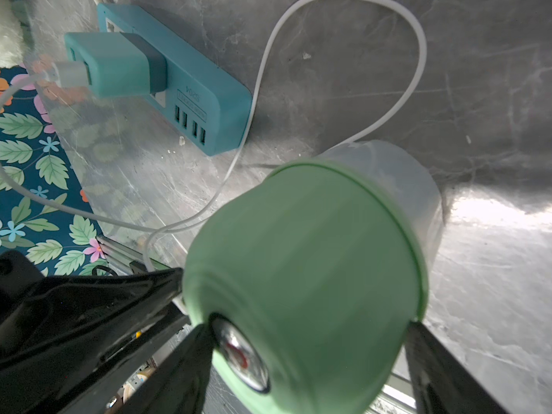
[request] is the gripper right of the teal adapter at (x=139, y=61)
Options: No | Yes
[reply] Yes
[request] How much more must the gripper move forward for its fingers to be level with the teal adapter at (x=139, y=61)?
Options: 81 mm | 128 mm
[reply] 128 mm
[request] Operator question: is the teal power strip at (x=203, y=103) on the right of the gripper?
Options: No | Yes
[reply] No
[request] The teal power strip at (x=203, y=103) — how far ahead of the fingertips along the approach axis?
Options: 61 mm | 118 mm
[reply] 118 mm
